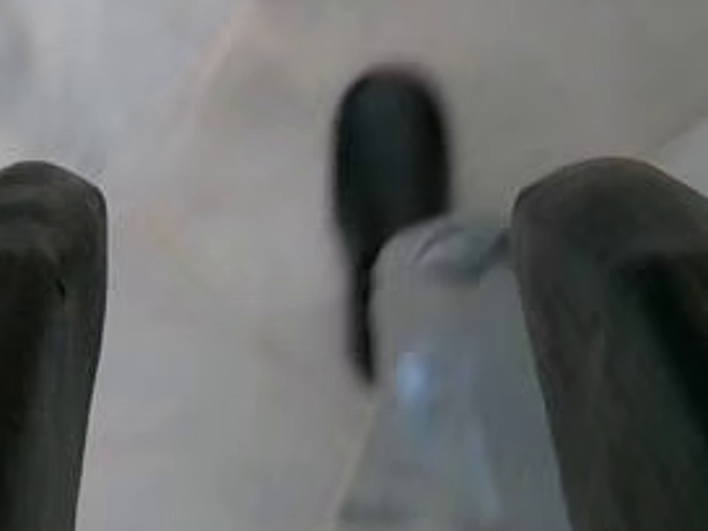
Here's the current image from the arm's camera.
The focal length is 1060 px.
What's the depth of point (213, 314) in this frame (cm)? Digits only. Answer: 64.2
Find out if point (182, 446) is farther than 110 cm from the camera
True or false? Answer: false
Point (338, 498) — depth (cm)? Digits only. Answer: 67.1
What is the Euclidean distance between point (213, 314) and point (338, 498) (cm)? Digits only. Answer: 13.8
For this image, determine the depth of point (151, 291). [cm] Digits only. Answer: 63.8
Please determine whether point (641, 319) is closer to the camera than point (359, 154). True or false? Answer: true
